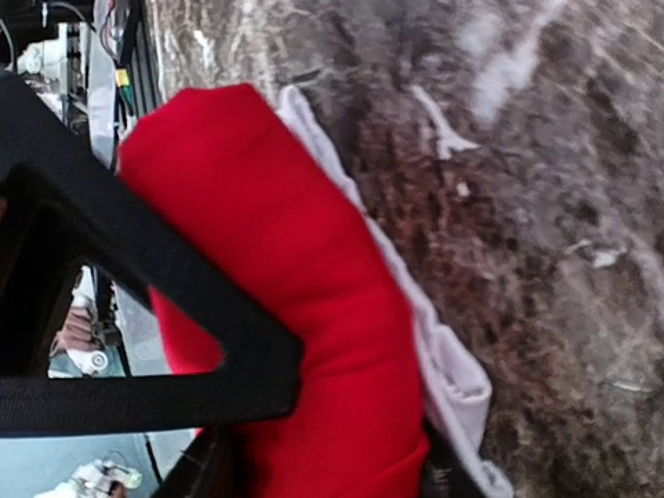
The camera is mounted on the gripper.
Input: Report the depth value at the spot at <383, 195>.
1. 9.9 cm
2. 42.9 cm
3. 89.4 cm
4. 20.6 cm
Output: 1.
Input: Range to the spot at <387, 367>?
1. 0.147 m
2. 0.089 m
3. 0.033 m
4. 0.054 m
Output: 2.
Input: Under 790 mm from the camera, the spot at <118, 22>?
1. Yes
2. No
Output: 1.
